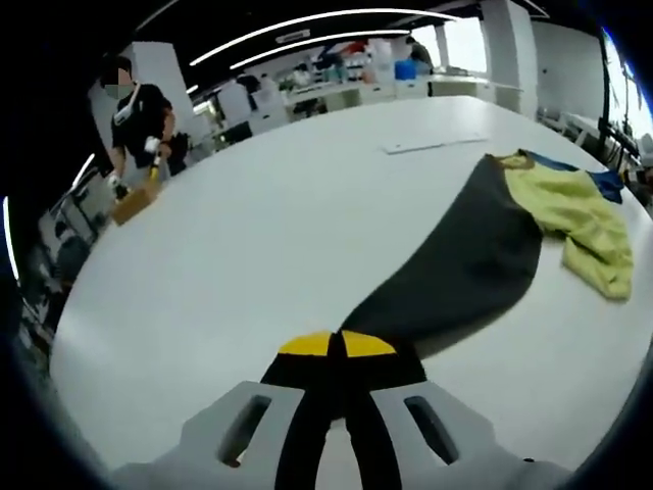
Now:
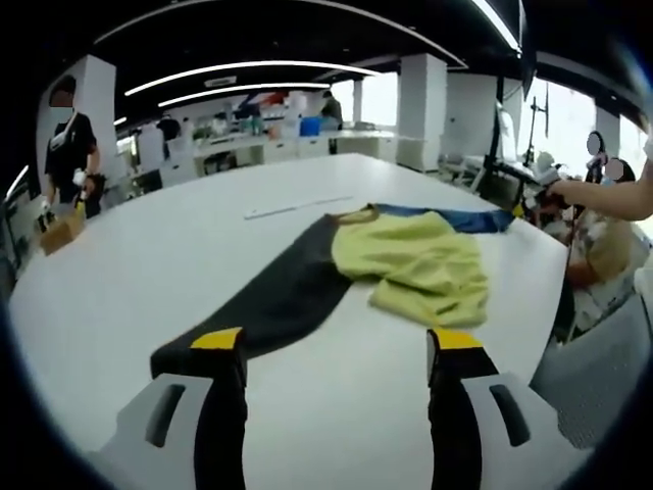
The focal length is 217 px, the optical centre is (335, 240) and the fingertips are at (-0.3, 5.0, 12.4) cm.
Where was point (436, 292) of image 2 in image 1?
[605, 260]
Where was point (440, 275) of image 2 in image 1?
[605, 241]
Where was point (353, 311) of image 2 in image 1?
[549, 271]
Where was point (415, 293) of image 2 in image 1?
[592, 258]
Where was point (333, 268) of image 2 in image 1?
[530, 219]
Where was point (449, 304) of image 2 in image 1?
[614, 275]
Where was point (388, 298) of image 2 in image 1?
[576, 260]
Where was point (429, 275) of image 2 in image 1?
[597, 240]
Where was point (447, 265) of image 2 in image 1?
[606, 232]
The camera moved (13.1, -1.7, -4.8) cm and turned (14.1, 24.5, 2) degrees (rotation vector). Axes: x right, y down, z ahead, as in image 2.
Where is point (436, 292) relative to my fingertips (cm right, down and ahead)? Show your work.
Match in image 1: (605, 260)
Lens distortion: too large to triangulate
Depth ≈ 26.1 cm
Right of the camera ≈ 13.4 cm
Down from the camera ≈ 6.9 cm
From the fingertips = (right, down, depth) − fingertips = (13.4, 6.9, 26.1) − (-0.3, 5.0, 12.4) = (13.7, 1.9, 13.7) cm
Is that point where the fingertips would close? no
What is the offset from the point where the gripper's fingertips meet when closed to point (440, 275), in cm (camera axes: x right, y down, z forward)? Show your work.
Match in image 1: (605, 241)
Lens distortion: too large to triangulate
Depth ≈ 27.6 cm
Right of the camera ≈ 14.6 cm
Down from the camera ≈ 4.8 cm
From the fingertips = (right, down, depth) − fingertips = (14.6, 4.8, 27.6) − (-0.3, 5.0, 12.4) = (14.9, -0.2, 15.2) cm
Is that point where the fingertips would close? no
